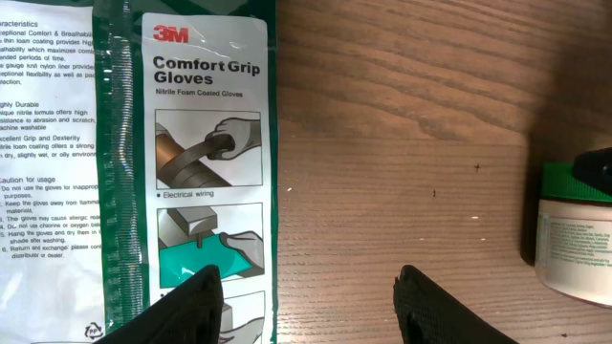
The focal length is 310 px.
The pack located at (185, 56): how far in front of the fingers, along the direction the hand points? That'd be 9 centimetres.
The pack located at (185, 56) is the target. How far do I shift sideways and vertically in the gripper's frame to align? Move 6 centimetres left and 6 centimetres up.
